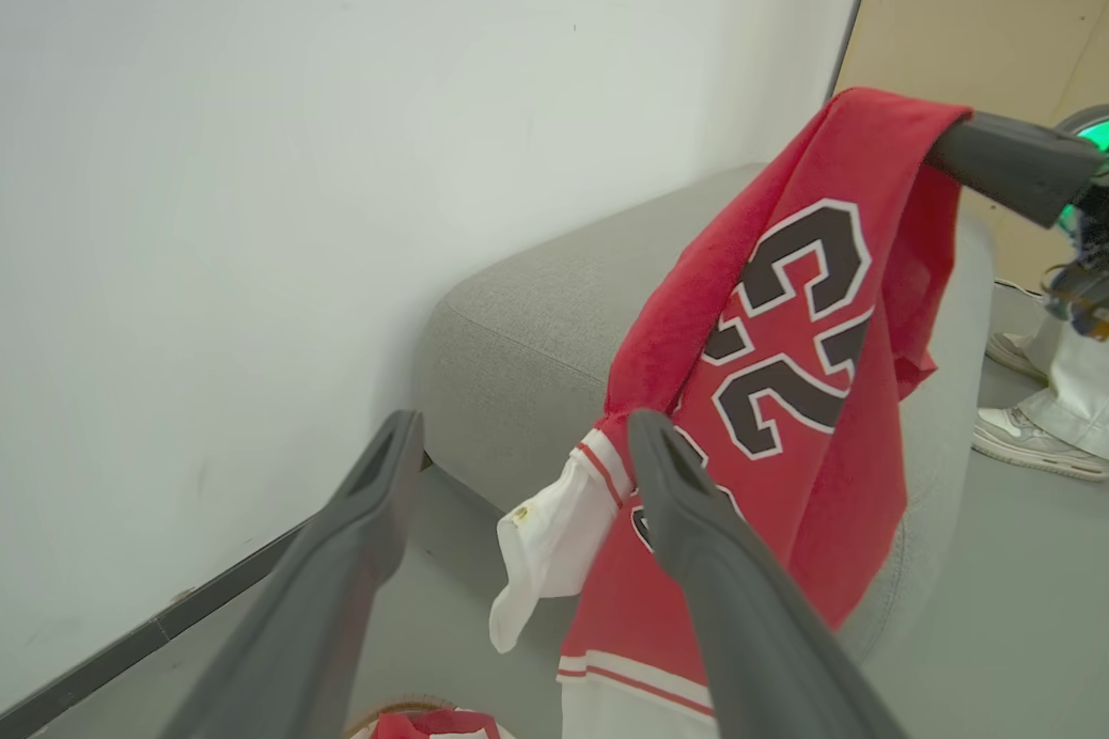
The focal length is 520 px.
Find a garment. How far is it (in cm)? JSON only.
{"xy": [795, 287], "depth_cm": 19.8}
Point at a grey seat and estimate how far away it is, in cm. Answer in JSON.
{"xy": [529, 325], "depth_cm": 54.6}
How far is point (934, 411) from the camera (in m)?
0.466
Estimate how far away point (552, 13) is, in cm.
64.3
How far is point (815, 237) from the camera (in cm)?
19.2
